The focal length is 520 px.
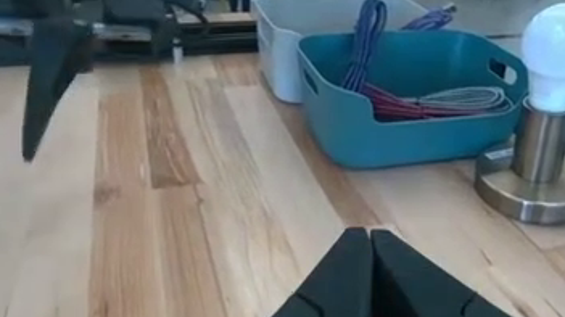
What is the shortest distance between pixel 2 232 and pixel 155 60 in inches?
13.16

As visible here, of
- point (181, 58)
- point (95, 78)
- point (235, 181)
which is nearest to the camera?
point (235, 181)

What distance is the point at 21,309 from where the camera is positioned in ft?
1.029

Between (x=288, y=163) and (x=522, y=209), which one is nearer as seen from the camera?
(x=522, y=209)

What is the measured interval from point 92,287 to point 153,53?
1.253ft

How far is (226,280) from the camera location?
33.6cm

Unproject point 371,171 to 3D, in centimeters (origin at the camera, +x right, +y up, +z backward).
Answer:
(7.7, -1.1, -44.7)

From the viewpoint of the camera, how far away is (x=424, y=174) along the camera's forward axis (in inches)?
17.55

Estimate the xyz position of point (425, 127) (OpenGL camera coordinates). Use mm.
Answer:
(119, 25, -427)

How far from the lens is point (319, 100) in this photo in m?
0.440

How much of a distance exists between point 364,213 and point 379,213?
0.037 feet

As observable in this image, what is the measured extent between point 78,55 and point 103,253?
0.422 ft

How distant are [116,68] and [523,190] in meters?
0.468

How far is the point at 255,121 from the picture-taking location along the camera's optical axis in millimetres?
522

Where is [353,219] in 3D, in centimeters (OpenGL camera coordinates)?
(5.4, -4.6, -39.2)

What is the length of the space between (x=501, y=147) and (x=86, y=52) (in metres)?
0.338

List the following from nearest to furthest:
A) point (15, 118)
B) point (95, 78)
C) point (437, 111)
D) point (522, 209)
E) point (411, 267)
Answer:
point (411, 267) → point (522, 209) → point (437, 111) → point (15, 118) → point (95, 78)

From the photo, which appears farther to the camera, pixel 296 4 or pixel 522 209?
pixel 296 4

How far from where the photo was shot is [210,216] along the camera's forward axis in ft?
1.283

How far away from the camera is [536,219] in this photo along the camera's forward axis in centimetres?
38.3

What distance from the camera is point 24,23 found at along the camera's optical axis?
0.307 metres

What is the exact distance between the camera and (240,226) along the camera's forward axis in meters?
0.382

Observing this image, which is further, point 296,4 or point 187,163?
point 296,4
